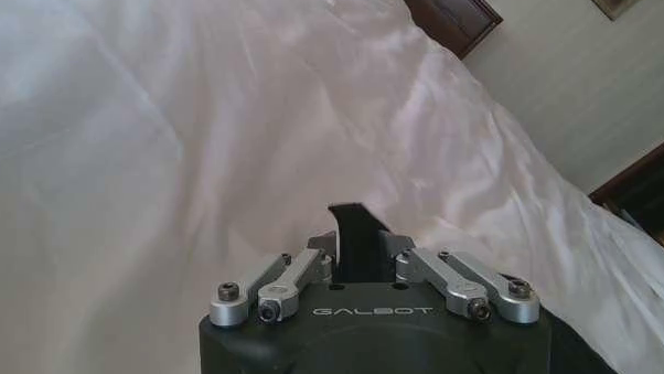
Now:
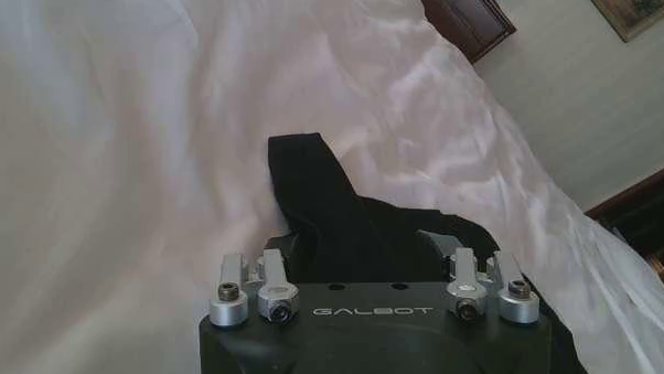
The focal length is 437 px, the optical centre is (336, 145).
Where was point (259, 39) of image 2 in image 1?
[253, 119]
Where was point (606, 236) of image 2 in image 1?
[618, 224]
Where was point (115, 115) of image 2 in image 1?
[91, 297]
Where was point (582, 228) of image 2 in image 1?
[596, 222]
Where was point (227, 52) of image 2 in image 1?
[220, 150]
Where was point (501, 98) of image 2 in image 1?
[494, 89]
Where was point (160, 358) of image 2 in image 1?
out of view
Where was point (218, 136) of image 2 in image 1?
[221, 265]
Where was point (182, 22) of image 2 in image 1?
[163, 132]
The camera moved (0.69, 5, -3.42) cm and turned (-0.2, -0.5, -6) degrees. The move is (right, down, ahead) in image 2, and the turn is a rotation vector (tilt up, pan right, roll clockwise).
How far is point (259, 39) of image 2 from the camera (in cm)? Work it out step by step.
In image 1: (253, 119)
Lens distortion: small
Without the rotation = (253, 119) rotated by (0.2, 0.5, 6) degrees = (260, 109)
Shift in y = 109 − 39 = 70 px
Pixels from centre = 109 − 145 = -36 px
Depth = (focal length × move down − pixels from centre × move ahead) / shift = (437 × 5 − (-36) × (-3.42)) / 70 = (2185 − 123.12) / 70 = 2061.88 / 70 = 29.5 cm
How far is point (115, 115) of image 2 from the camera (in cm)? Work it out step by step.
In image 1: (91, 297)
Lens distortion: small
Without the rotation = (91, 297) rotated by (0.2, 0.5, 6) degrees = (82, 268)
Shift in y = 268 − 115 = 153 px
Pixels from centre = 268 − 145 = 123 px
Depth = (focal length × move down − pixels from centre × move ahead) / shift = (437 × 5 − 123 × (-3.42)) / 153 = (2185 − (-420.66)) / 153 = 2605.66 / 153 = 17.0 cm
